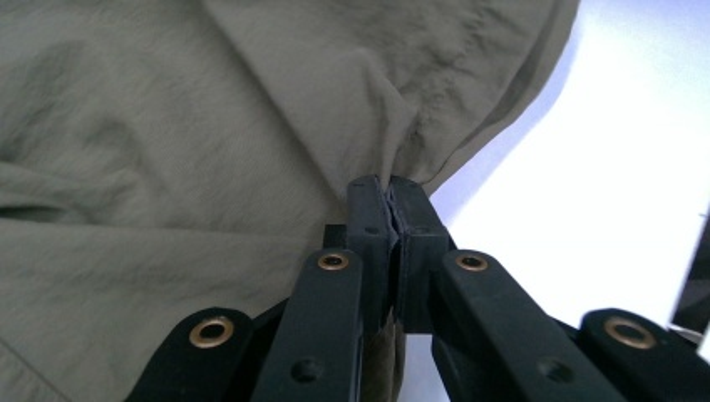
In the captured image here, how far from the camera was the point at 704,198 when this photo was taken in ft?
0.41

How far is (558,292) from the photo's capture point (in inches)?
4.45

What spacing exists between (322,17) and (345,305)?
0.11 meters

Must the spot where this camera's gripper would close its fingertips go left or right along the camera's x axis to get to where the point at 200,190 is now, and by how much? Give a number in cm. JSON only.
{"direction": "left", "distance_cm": 5.4}

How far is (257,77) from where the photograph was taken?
0.12 meters

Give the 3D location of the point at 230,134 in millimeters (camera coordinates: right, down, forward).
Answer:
(-38, -20, 111)

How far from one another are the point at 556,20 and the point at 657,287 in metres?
0.10

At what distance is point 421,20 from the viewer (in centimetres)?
12.6

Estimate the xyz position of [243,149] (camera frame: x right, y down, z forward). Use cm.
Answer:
(-3.4, -1.6, 11.0)

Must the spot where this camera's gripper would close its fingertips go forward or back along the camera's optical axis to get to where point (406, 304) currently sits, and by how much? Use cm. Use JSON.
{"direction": "back", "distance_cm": 3.0}

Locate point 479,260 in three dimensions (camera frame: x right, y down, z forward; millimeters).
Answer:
(25, 12, 73)

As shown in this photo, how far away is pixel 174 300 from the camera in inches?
3.92

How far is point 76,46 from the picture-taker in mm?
116

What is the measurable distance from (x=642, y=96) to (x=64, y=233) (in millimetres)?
202

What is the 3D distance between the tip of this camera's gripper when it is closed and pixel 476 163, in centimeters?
3.5

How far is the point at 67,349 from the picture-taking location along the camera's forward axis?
95 millimetres

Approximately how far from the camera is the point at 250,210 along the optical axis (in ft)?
0.35

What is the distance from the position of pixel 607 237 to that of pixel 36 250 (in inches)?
6.75

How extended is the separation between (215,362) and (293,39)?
104mm

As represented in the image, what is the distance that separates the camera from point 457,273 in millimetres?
69

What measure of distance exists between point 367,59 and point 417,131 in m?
0.03

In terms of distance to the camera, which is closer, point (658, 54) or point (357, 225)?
point (357, 225)

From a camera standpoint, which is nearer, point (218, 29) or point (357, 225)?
point (357, 225)

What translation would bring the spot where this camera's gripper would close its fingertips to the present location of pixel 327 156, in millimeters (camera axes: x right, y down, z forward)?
(-18, -21, -5)

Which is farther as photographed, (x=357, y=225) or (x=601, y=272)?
(x=601, y=272)
